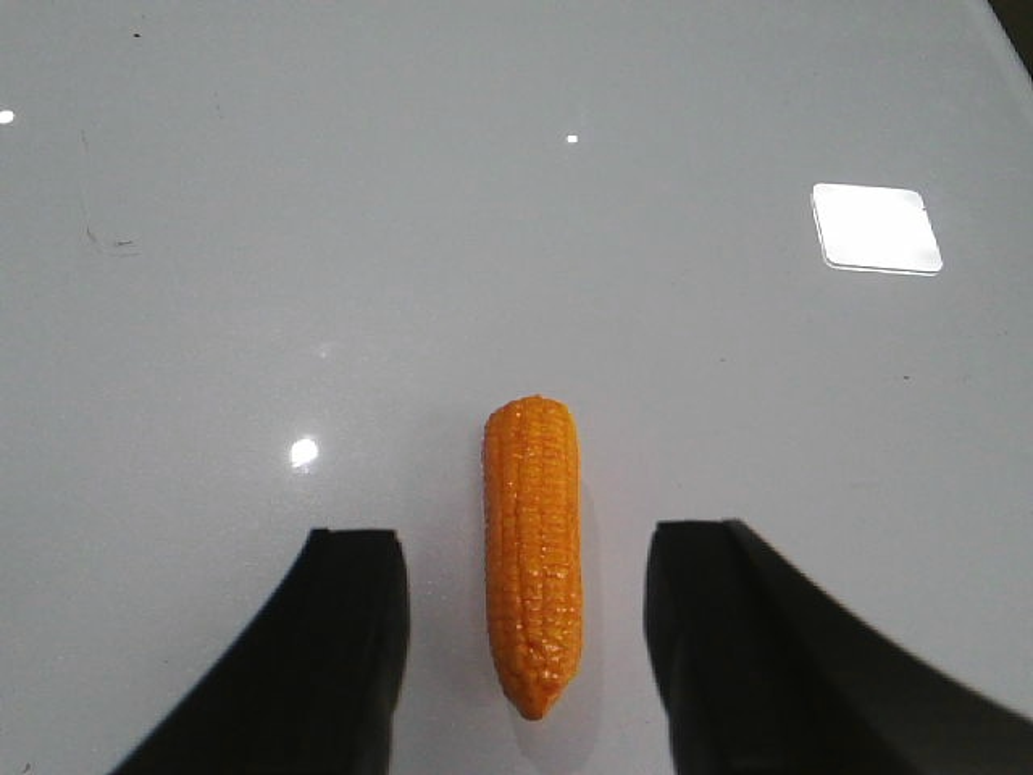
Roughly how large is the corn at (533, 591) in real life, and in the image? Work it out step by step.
Actual size ≈ 13.4 cm
Endpoints: (529, 398), (537, 719)
Size in pixels = √((537 - 529)² + (719 - 398)²) = 321 px
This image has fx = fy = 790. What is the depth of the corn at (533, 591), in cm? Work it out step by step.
Depth = focal length · actual size / size in pixels = 790 · 13.4 / 321 = 33.0 cm
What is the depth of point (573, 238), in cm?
48.6
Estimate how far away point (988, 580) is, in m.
0.365
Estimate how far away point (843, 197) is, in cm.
51.7
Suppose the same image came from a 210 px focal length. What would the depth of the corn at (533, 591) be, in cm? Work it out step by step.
Depth = focal length · actual size / size in pixels = 210 · 13.4 / 321 = 8.8 cm
